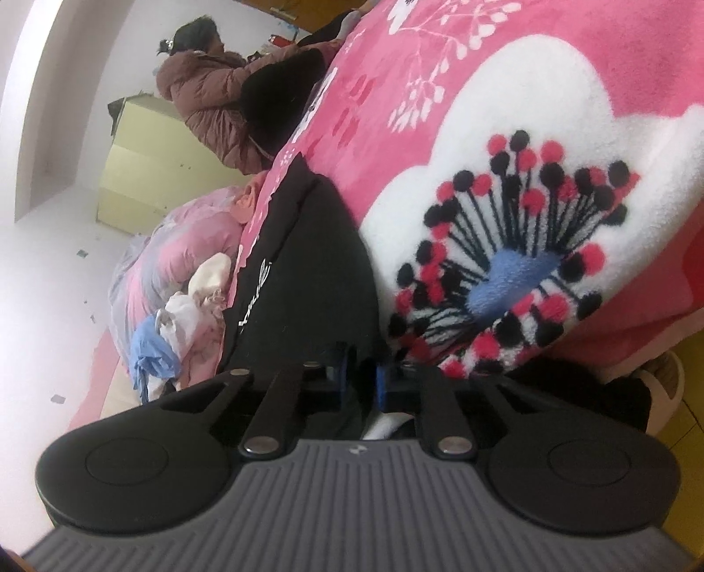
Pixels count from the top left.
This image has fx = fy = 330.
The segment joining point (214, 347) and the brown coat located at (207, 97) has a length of 78.7 cm.
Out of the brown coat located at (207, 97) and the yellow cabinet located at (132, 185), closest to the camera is the brown coat.
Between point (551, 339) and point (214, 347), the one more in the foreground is point (551, 339).
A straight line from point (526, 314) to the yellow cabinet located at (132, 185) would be 261.3 cm long.
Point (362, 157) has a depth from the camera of 27.2 cm.
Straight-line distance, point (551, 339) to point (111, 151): 265.5 cm.
